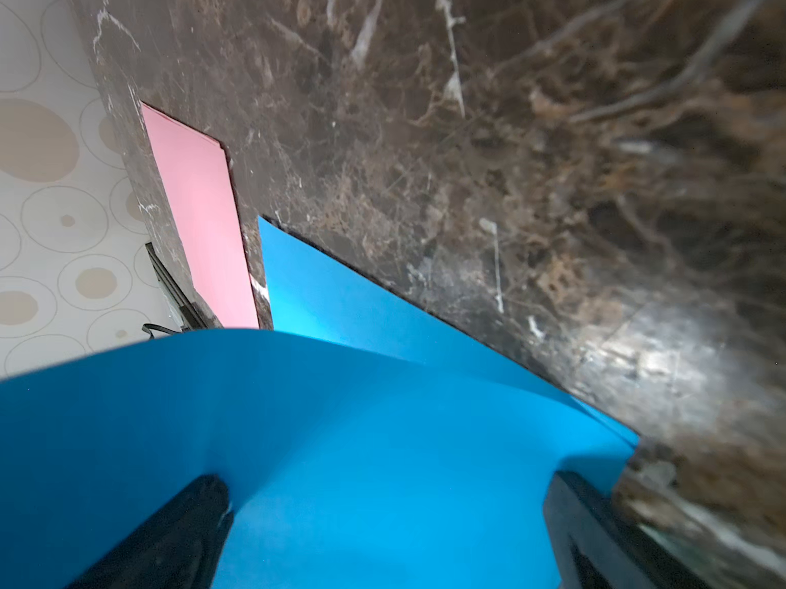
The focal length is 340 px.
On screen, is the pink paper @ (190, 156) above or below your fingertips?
The pink paper @ (190, 156) appears above the fingertips in the photo.
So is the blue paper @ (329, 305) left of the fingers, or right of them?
Relative to my fingers, the blue paper @ (329, 305) is on my left.
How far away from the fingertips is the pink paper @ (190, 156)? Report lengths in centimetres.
The gap between the jaw tips and the pink paper @ (190, 156) is about 25.7 cm.
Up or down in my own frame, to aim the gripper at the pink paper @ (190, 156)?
To aim directly at the pink paper @ (190, 156), the end effector must shift, in its own frame, up.
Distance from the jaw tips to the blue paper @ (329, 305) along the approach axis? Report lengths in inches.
Projected onto the approach axis, the distance from the fingertips to the blue paper @ (329, 305) comes to 3.2 in.
